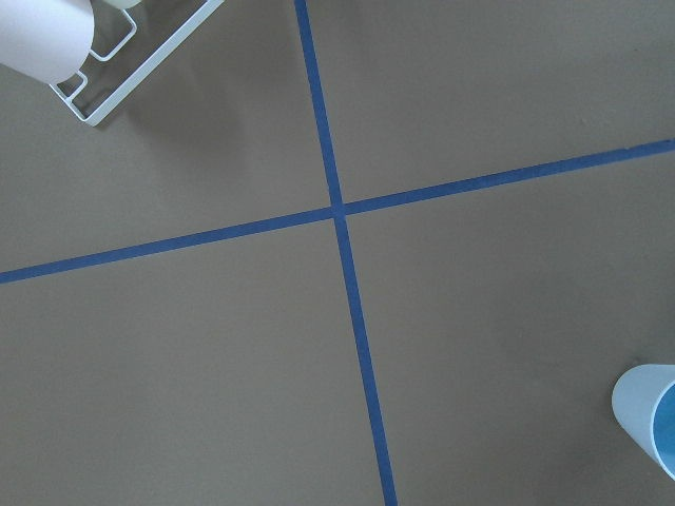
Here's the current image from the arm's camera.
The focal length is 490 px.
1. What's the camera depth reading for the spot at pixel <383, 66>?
0.413 m
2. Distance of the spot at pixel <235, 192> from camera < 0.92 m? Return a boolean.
True
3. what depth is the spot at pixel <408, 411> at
0.397 m
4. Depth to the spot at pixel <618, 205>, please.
0.384 m
